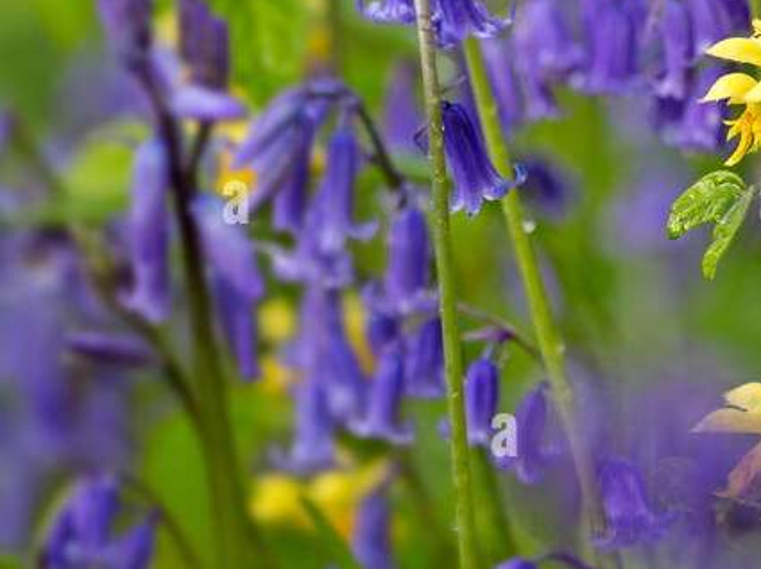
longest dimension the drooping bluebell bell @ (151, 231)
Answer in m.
0.022m.
